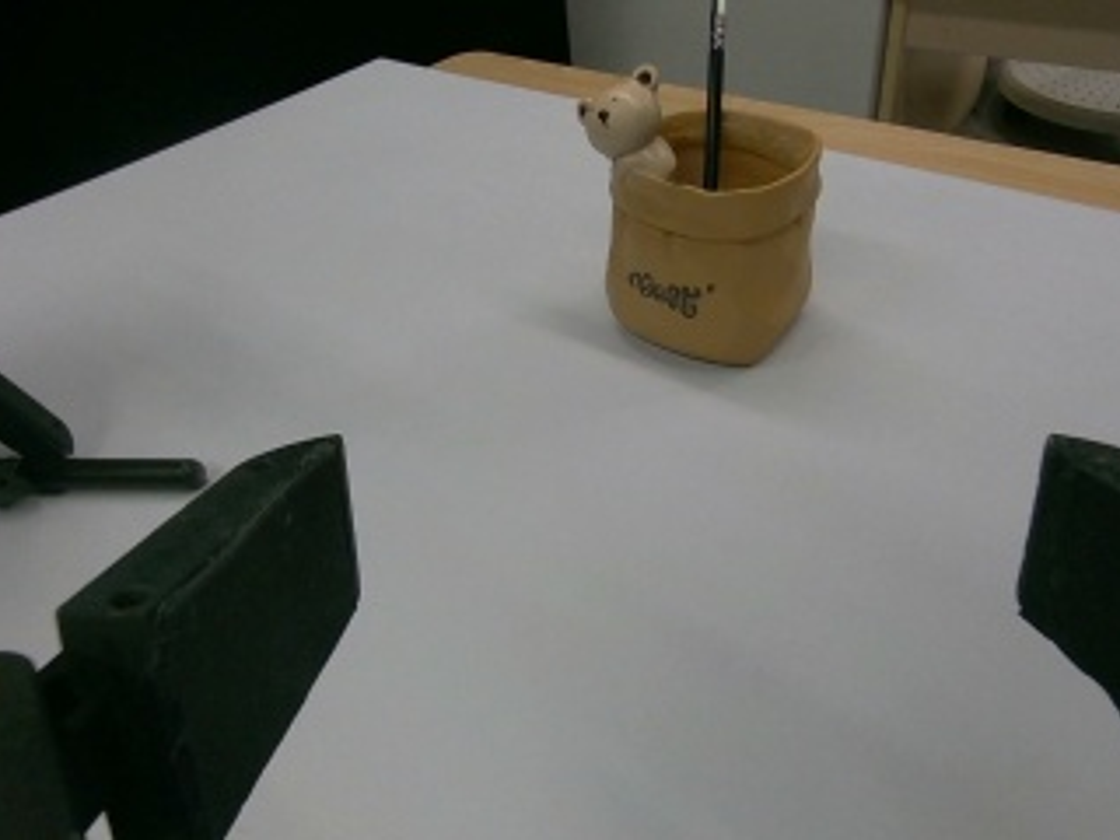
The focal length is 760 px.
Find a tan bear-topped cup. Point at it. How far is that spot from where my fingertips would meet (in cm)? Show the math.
Where the fingertips would meet: at (677, 463), depth ~ 11.2 cm
Tan bear-topped cup: at (708, 250), depth ~ 27.0 cm
Forward = object depth - fingertip depth = 27.0 - 11.2 = 15.8 cm
Right of the fingertips ~ 2.4 cm
Down from the fingertips ~ -6.7 cm
Straight-line distance = sqrt(forward**2 + right**2 + down**2) = sqrt(15.8**2 + 2.4**2 + (-6.7)**2) = 17.3 cm
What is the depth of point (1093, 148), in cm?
165.3
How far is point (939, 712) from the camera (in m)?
0.20
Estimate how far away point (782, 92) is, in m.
1.52
